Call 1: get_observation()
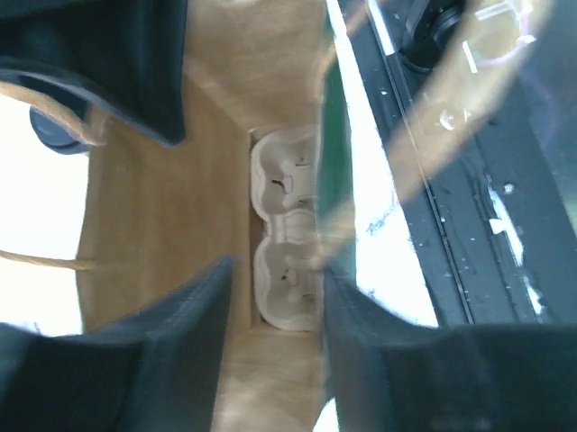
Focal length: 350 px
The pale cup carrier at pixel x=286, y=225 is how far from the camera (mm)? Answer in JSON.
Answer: {"value_mm": 419}
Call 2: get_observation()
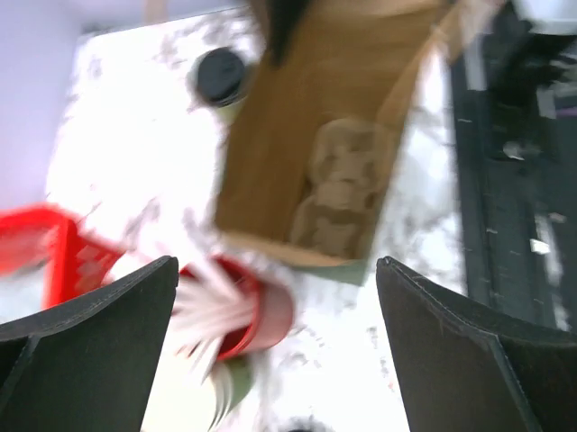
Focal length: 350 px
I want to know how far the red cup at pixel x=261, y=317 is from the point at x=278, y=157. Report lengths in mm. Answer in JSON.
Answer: {"value_mm": 163}
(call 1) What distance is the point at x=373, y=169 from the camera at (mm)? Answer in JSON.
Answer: {"value_mm": 408}
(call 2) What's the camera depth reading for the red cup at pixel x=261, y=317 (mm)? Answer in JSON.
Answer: {"value_mm": 362}
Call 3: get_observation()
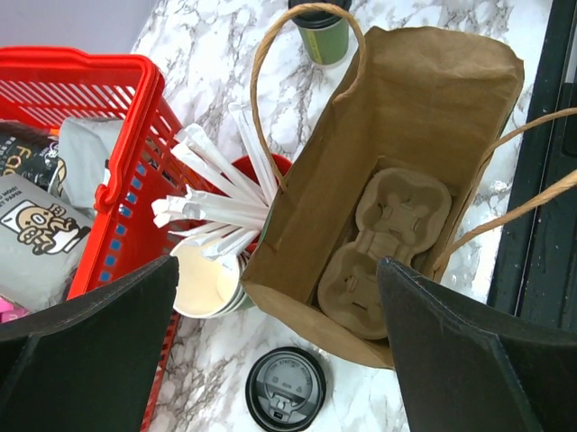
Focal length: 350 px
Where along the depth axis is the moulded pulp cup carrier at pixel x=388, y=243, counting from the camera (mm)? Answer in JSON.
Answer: {"value_mm": 435}
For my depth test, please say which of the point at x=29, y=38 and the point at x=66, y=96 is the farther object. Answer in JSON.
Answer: {"value": "point at x=29, y=38"}
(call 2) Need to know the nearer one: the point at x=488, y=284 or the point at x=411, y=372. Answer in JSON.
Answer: {"value": "point at x=411, y=372"}
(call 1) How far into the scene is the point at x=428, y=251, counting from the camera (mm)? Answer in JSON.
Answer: {"value_mm": 390}
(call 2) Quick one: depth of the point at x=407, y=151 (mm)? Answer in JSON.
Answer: {"value_mm": 504}
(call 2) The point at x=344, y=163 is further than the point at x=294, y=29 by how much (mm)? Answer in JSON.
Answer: {"value_mm": 209}
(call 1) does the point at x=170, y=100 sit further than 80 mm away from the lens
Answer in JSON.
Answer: {"value": true}
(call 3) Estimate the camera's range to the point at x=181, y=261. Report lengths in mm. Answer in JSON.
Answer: {"value_mm": 398}
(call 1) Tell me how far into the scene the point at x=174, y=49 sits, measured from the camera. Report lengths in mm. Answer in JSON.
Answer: {"value_mm": 156}
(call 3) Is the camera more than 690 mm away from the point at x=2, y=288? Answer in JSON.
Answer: {"value": false}
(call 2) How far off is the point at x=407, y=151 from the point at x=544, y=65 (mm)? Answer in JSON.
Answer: {"value_mm": 180}
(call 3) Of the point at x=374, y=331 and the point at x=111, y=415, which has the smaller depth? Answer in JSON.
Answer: {"value": "point at x=111, y=415"}
